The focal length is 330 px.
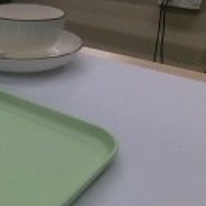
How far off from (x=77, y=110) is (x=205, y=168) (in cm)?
13.8

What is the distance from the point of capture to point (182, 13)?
1558mm

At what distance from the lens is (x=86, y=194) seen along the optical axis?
245 mm

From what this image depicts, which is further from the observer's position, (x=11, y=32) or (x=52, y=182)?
(x=11, y=32)

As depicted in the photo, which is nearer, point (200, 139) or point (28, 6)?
point (200, 139)

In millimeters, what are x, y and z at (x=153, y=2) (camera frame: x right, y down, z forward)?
(204, -432, 1567)

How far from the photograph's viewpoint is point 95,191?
0.821 ft

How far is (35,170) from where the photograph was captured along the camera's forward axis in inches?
10.11

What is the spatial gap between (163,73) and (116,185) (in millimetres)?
266

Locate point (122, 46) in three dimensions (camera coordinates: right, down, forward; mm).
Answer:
(84, -268, 1691)

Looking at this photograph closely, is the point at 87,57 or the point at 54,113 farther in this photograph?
the point at 87,57

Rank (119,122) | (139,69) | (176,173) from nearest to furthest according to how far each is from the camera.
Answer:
(176,173) < (119,122) < (139,69)

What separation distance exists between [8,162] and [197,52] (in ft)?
4.712

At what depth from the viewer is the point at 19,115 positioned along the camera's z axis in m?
0.331

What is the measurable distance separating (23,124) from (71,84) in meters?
0.125

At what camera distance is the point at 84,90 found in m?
0.417

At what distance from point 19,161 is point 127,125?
126mm

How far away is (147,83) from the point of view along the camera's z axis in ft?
1.504

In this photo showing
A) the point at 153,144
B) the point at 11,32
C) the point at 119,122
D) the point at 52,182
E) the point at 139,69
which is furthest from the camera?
the point at 139,69

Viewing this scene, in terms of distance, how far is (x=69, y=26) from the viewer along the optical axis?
1.773 metres

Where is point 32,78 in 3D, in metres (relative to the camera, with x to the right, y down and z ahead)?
(-0.092, -0.032, 0.433)

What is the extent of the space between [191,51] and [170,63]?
0.342 feet

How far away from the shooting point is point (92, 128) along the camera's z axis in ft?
1.019
